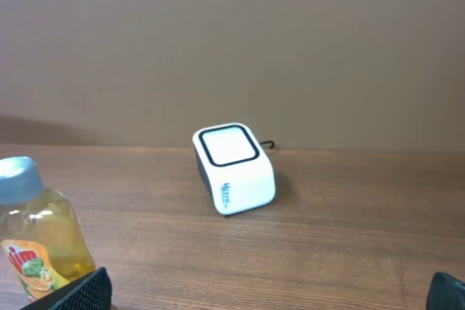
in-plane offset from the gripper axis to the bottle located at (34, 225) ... 17.5 centimetres to the left / 6.9 centimetres down.
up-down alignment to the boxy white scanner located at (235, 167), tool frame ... 11.2 centimetres down.
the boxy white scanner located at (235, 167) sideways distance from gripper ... 4.7 centimetres to the left.
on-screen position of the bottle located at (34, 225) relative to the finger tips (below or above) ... Above.
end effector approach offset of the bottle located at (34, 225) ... 12.9 centimetres.
